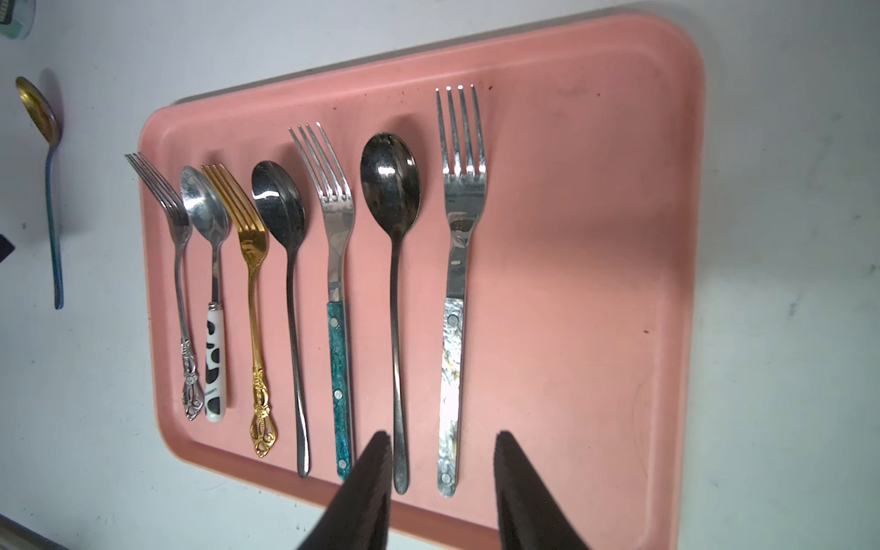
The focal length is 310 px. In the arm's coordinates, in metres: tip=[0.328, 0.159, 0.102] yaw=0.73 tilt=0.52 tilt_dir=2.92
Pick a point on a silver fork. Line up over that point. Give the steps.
Silver fork: at (157, 184)
Where the gripper would land: (491, 357)
Gap right in the picture ~ -0.260 m
Gap up in the picture ~ 0.107 m
Picture right, in the arm's axes = (cos(yaw), sin(yaw)) = (cos(0.73), sin(0.73)) = (0.745, 0.667)
Picture up, in the arm's axes = (-sin(yaw), cos(yaw)) = (-0.667, 0.745)
Move = gap right * picture right + gap up * picture up = -0.260 * (0.745, 0.667) + 0.107 * (-0.667, 0.745) = (-0.265, -0.094) m
Goal = tip + move = (0.328, 0.159) + (-0.265, -0.094) = (0.063, 0.065) m
Length of the move = sqrt((-0.265)**2 + (-0.094)**2) = 0.281 m
Lined up already (within 0.02 m)? 0.281 >= 0.02, so no
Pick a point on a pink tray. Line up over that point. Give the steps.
Pink tray: at (591, 90)
Where the gripper would land: (491, 357)
Gap right in the picture ~ 0.049 m
Gap up in the picture ~ 0.133 m
Picture right, in the arm's axes = (cos(yaw), sin(yaw)) = (cos(0.73), sin(0.73)) = (0.745, 0.667)
Picture up, in the arm's axes = (-sin(yaw), cos(yaw)) = (-0.667, 0.745)
Move = gap right * picture right + gap up * picture up = 0.049 * (0.745, 0.667) + 0.133 * (-0.667, 0.745) = (-0.052, 0.132) m
Goal = tip + move = (0.328, 0.159) + (-0.052, 0.132) = (0.276, 0.291) m
Length of the move = sqrt((-0.052)**2 + 0.132**2) = 0.142 m
Lined up already (within 0.02 m)? 0.142 >= 0.02, so no
